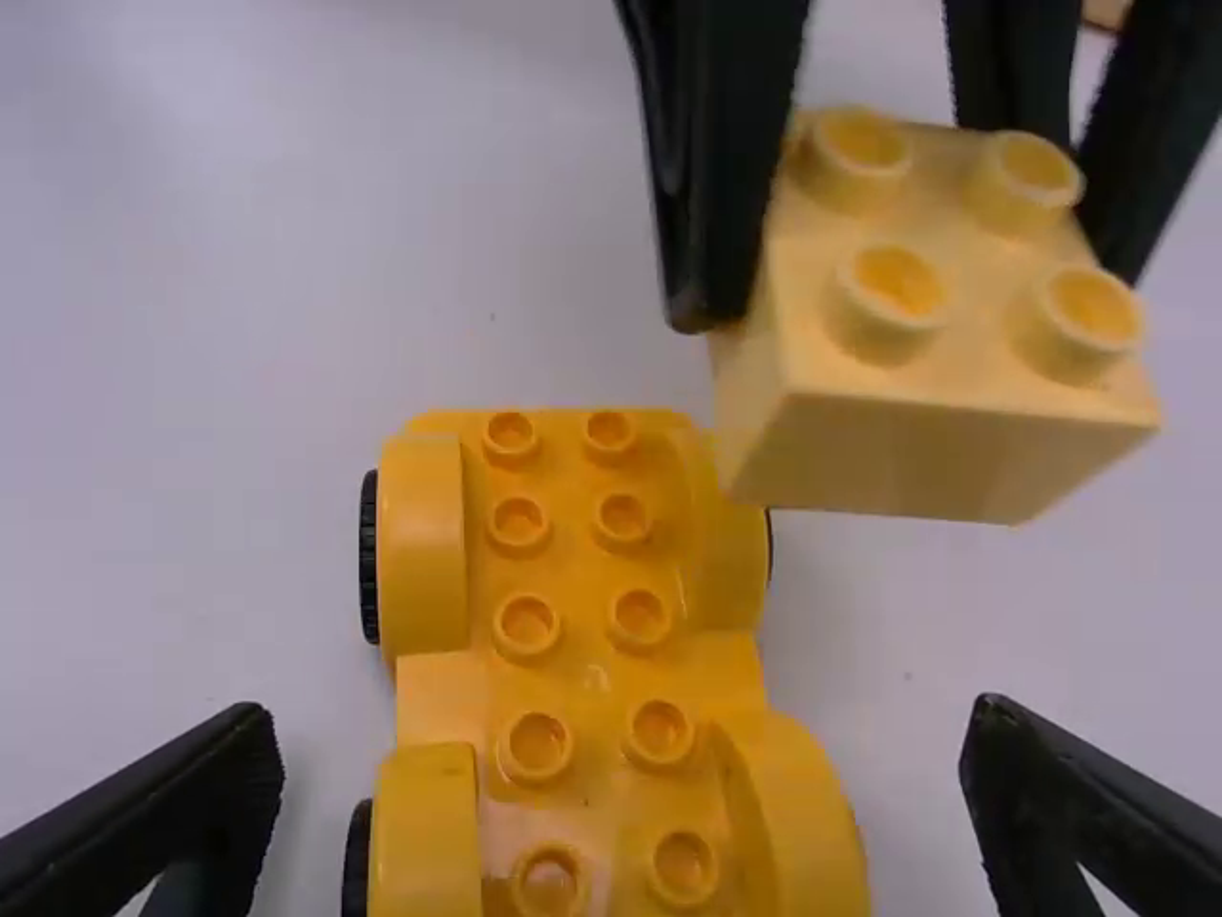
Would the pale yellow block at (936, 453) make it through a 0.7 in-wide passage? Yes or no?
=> no
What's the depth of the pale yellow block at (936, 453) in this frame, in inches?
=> 2.5
